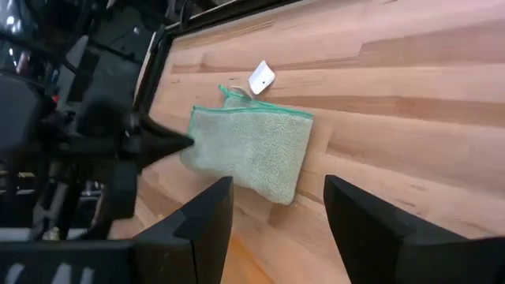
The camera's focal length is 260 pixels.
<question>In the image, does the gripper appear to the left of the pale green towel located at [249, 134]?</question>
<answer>no</answer>
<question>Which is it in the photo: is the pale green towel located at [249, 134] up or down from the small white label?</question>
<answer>down</answer>
